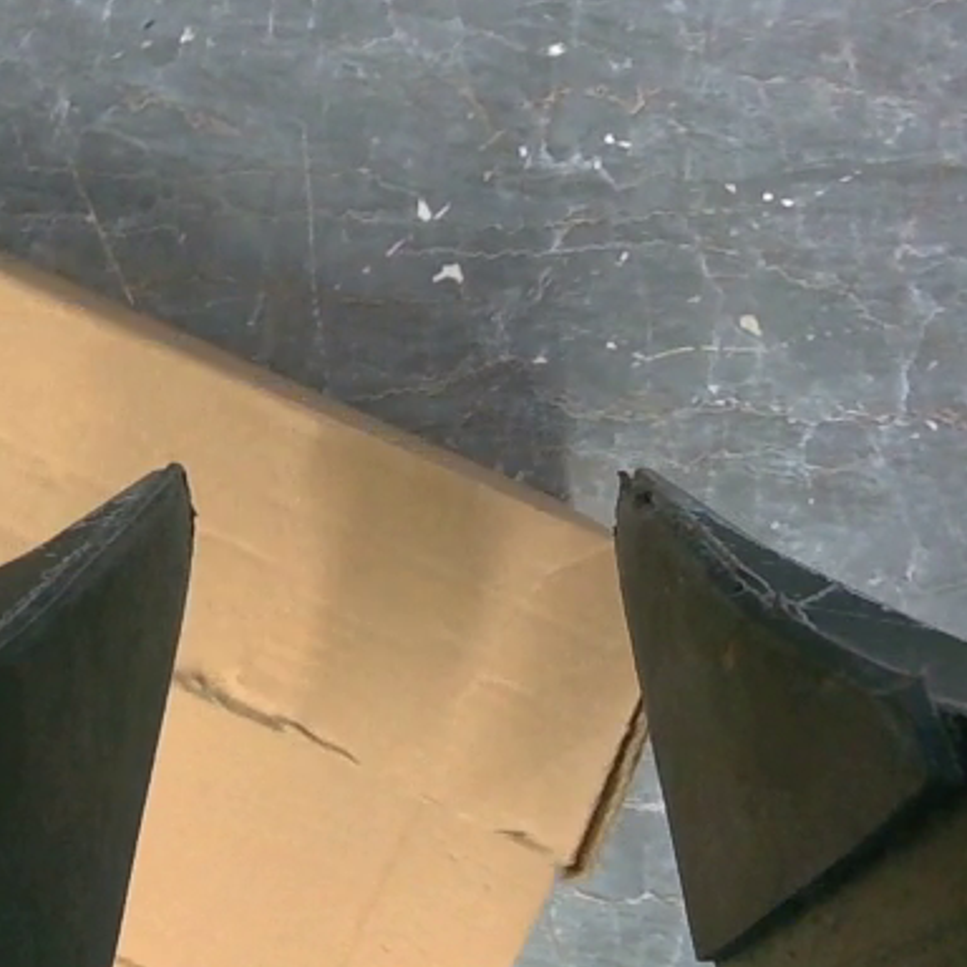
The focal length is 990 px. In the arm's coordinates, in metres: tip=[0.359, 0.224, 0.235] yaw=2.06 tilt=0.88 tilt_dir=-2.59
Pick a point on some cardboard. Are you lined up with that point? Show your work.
Cardboard: at (399, 744)
Spot straight below the gripper: (416, 472)
Gap right in the picture ≈ -0.004 m
Gap up in the picture ≈ -0.052 m
Picture right, in the arm's axes = (cos(yaw), sin(yaw)) = (cos(2.06), sin(2.06)) = (-0.470, 0.883)
Picture up, in the arm's axes = (-sin(yaw), cos(yaw)) = (-0.883, -0.470)
Move = gap right · picture right + gap up · picture up = -0.004 · (-0.470, 0.883) + (-0.052) · (-0.883, -0.470) = (0.048, 0.021) m
New position = tip + move = (0.359, 0.224) + (0.048, 0.021) = (0.407, 0.245) m
Length of the move = √(0.048² + 0.021²) = 0.052 m
Lined up (within 0.02 m)? 0.052 ≥ 0.02, so no
